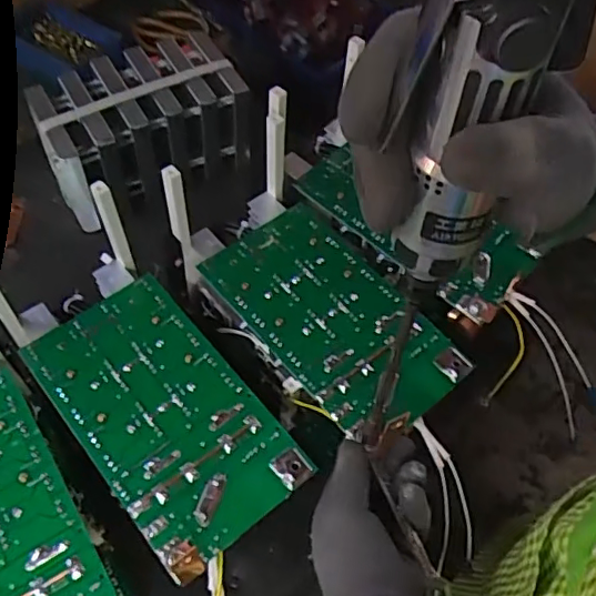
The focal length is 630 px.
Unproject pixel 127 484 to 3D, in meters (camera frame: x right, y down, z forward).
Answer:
(-0.123, 0.134, 0.451)

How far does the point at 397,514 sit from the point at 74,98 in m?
0.547

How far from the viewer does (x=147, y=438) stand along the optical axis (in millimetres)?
471

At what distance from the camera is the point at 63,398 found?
1.582 feet

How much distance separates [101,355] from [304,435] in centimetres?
19.9

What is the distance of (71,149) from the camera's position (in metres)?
0.644

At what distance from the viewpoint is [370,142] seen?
0.234 metres

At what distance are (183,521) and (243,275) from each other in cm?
21.3

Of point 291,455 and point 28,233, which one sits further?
point 28,233

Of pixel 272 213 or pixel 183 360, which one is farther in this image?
pixel 272 213

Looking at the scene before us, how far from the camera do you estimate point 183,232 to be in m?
0.560

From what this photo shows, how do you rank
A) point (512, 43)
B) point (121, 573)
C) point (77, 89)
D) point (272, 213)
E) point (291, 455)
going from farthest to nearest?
point (77, 89) → point (272, 213) → point (121, 573) → point (291, 455) → point (512, 43)

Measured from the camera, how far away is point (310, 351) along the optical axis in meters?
0.517

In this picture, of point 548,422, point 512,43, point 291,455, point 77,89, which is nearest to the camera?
point 512,43

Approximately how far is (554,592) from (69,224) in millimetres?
610

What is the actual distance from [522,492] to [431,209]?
1321mm

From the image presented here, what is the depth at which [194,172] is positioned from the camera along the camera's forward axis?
2.476 ft

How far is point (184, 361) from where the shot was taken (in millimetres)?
506

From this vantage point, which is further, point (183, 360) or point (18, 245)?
point (18, 245)

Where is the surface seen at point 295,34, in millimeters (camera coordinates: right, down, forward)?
(-6, -738, 1758)

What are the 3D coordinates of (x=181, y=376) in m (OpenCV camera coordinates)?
(-0.093, 0.063, 0.499)

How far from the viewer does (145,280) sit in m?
0.544

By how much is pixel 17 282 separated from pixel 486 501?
3.657 ft
